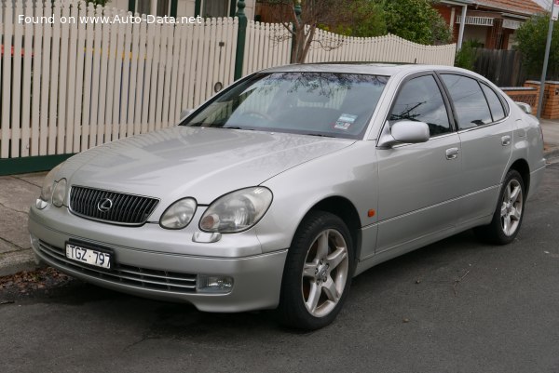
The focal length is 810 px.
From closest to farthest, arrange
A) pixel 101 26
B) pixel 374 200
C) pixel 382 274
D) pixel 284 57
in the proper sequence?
1. pixel 374 200
2. pixel 382 274
3. pixel 101 26
4. pixel 284 57

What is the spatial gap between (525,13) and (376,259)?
23778 millimetres

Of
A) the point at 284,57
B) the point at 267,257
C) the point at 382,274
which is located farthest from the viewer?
the point at 284,57

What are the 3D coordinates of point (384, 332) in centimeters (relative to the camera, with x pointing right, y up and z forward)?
(64, -89, 490)

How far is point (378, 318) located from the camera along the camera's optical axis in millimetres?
5160

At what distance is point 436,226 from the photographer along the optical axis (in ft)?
19.7

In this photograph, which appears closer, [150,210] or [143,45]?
[150,210]

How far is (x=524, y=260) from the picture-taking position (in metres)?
6.77

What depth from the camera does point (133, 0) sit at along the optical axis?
1512 cm

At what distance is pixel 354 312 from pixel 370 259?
36cm

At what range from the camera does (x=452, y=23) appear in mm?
25438

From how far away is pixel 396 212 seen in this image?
5422 millimetres

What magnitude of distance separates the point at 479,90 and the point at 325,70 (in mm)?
1570

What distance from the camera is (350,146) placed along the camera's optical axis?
5.16m

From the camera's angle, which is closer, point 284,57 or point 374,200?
point 374,200

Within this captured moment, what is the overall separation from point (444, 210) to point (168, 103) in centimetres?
497

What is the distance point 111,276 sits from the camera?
4.52 meters

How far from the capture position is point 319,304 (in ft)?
16.2

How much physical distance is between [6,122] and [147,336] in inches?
171

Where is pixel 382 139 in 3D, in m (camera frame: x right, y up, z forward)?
(0.68, 0.32, 5.35)

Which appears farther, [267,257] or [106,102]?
[106,102]

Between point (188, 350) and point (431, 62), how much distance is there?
12925 mm

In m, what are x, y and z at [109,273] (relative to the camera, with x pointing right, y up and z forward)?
(-0.95, -0.49, 4.52)
